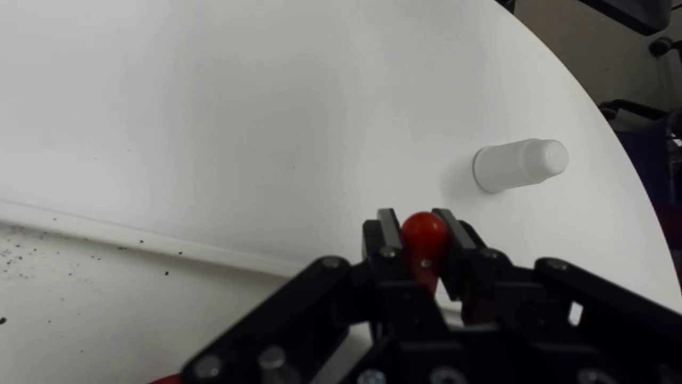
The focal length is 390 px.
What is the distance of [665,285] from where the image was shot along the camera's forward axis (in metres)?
0.42

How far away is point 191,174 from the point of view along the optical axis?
11.62 inches

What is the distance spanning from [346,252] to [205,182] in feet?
0.41

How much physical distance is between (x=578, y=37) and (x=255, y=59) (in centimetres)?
157.4

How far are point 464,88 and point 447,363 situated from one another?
1.114ft

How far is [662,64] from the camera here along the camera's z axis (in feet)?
5.18

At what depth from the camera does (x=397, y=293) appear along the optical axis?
0.10m

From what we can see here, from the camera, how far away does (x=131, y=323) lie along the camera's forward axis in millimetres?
271

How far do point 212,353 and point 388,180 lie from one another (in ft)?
0.88

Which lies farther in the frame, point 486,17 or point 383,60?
point 486,17

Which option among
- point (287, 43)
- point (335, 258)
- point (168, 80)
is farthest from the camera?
point (287, 43)

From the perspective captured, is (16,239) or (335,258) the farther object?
(16,239)

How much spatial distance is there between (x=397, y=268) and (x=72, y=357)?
0.832 ft

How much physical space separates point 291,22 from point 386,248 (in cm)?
26.4

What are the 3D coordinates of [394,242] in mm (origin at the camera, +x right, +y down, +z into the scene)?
(19, 18, 136)

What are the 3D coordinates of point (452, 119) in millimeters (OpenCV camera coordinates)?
(105, -68, 366)

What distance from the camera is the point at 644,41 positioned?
1567 millimetres

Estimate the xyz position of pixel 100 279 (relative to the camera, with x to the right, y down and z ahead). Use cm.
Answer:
(-16.4, 6.0, 26.8)

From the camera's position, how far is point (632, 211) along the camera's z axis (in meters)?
0.42

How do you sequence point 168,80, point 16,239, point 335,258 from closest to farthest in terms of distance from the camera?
point 335,258 → point 16,239 → point 168,80

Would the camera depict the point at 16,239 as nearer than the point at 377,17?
Yes

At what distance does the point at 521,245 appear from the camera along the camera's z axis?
1.227 ft

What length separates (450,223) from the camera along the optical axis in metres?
0.15
